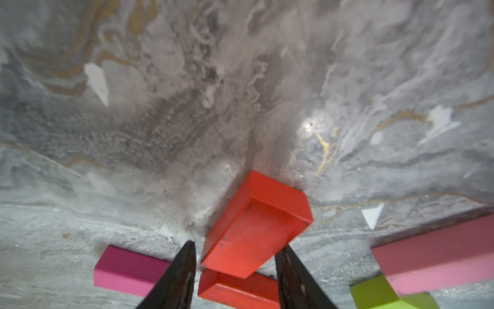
(1) I want to know the distance between the gripper fingertips and the red block at [266, 215]. In centimetres, please. Return JSON.
Solution: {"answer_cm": 3.9}
(2) gripper to the light pink block at [127, 272] move?? left right up down fwd back
In centimetres, please. Return JSON. Use signs: + is right and up and forward.
Solution: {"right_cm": -7.2, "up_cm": -2.7, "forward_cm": 0.5}
